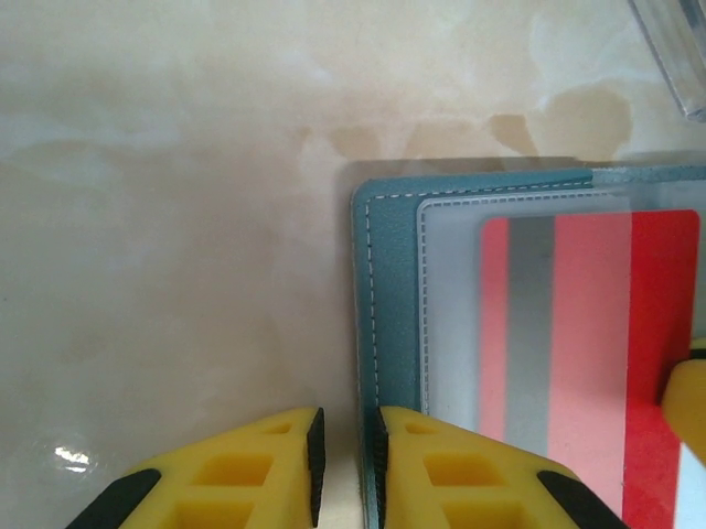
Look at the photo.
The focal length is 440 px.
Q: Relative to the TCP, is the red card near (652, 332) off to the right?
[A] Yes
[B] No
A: A
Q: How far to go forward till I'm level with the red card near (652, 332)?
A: 15 mm.
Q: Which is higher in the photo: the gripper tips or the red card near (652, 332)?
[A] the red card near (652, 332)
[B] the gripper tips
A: A
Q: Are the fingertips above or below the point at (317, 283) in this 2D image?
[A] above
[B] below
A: B
